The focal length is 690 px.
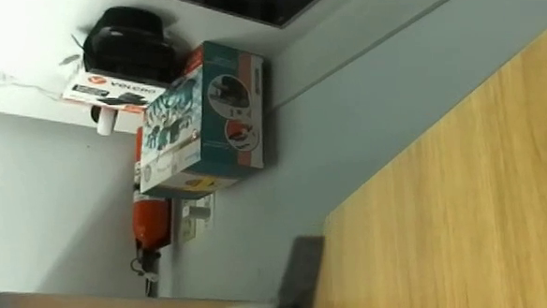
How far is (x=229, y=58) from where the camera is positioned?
1357mm

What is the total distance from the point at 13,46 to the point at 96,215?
512 mm

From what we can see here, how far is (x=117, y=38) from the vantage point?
1.28 m

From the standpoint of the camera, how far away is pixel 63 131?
1.77 m

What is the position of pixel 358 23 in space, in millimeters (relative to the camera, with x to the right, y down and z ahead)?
(148, -225, 1184)

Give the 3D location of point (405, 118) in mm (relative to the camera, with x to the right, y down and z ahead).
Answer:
(204, -55, 1048)

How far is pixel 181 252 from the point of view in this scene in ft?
5.54

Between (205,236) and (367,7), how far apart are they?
0.68 metres

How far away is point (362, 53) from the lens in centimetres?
116.5

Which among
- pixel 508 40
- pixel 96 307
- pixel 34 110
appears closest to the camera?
pixel 96 307

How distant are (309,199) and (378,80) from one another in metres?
0.26

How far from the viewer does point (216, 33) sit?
4.375 feet

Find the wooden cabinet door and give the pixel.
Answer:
(521,183)

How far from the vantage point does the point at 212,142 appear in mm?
1291

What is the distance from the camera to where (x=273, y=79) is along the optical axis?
4.616 ft

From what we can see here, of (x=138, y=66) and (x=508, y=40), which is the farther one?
(x=138, y=66)

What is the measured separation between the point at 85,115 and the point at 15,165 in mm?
208

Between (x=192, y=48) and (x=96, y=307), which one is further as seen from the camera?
(x=192, y=48)
